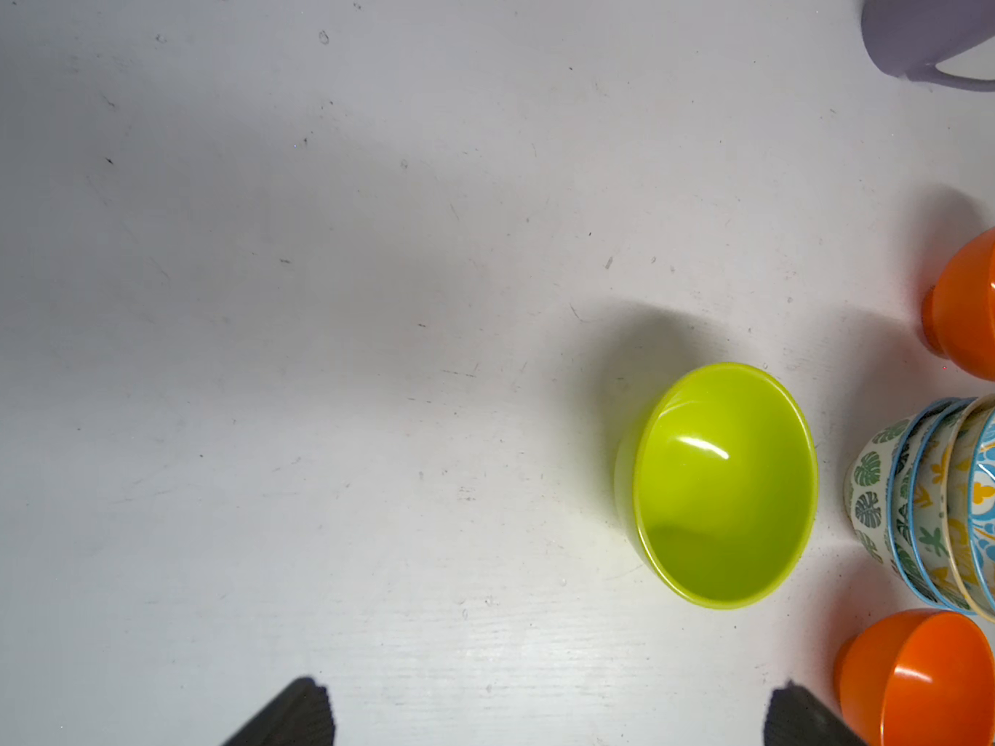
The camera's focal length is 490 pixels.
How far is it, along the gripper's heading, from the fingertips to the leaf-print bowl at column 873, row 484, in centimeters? Approx. 18.9 centimeters
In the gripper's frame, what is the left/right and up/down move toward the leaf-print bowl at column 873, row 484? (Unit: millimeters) 196 millimeters to the right, then 76 millimeters down
